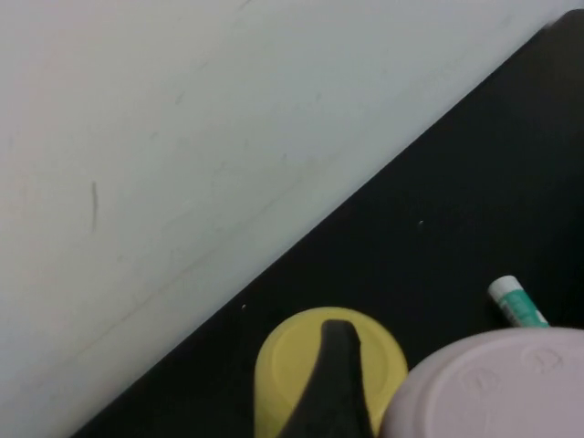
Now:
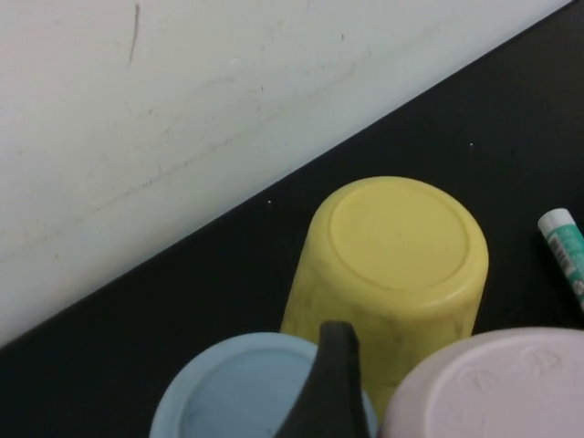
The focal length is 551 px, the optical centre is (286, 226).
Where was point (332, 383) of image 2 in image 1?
on the gripper
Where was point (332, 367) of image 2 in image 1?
on the gripper
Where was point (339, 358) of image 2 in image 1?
on the gripper
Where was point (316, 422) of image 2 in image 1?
on the gripper
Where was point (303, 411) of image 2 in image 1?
on the gripper
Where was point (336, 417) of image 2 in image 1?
on the gripper
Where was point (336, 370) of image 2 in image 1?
on the gripper
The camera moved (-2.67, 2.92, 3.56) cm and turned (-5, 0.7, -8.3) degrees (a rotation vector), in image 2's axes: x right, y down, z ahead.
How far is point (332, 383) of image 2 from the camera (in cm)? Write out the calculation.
Same point in image 1: it moves with the camera, so can't triangulate
Depth ≈ 9.4 cm
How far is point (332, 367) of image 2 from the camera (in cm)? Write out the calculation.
Same point in image 1: it moves with the camera, so can't triangulate
Depth ≈ 9.8 cm
